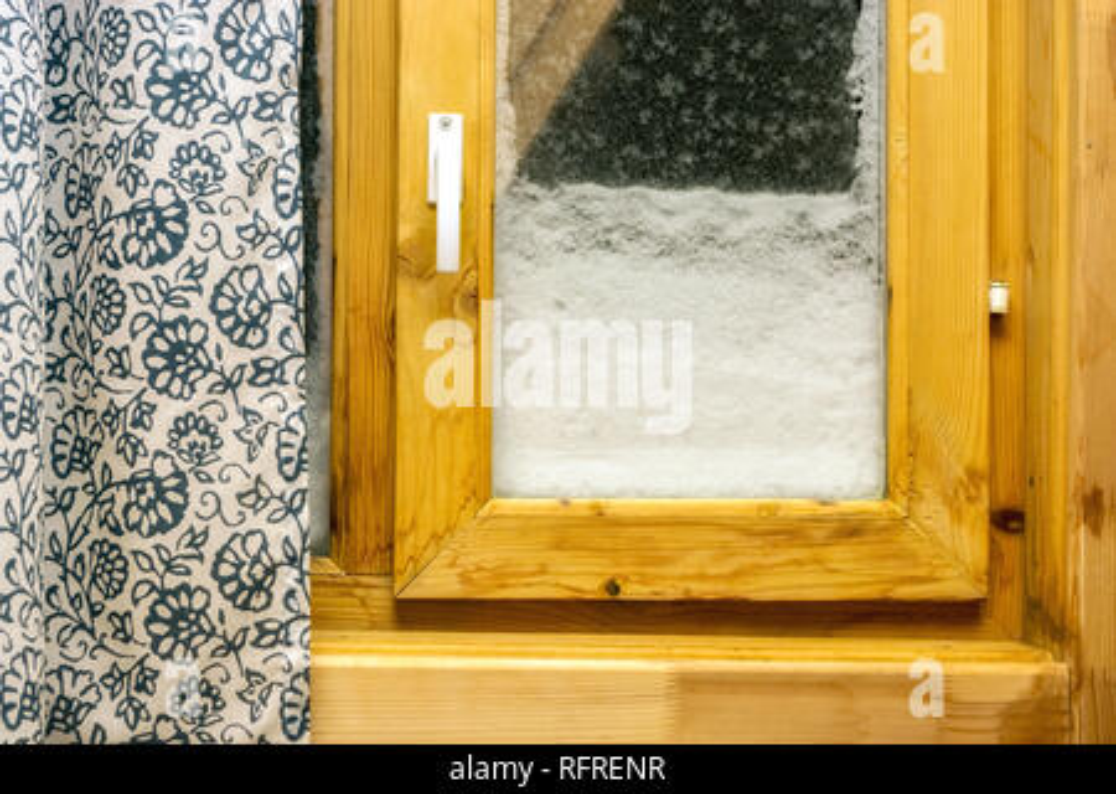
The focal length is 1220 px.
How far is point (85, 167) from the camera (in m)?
1.073
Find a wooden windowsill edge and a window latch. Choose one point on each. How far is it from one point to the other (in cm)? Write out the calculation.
Wooden windowsill edge: at (663, 686), depth ≈ 111.7 cm
Window latch: at (447, 187), depth ≈ 111.5 cm
Offset in the image plane ≈ 49.8 cm
Depth offset = 111.7 - 111.5 = 0.2 cm
Total distance = √(offset in the image plane² + depth offset²) = √(49.8² + 0.2²) = 49.8 cm
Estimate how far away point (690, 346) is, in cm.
115.9
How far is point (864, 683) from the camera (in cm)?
111.6
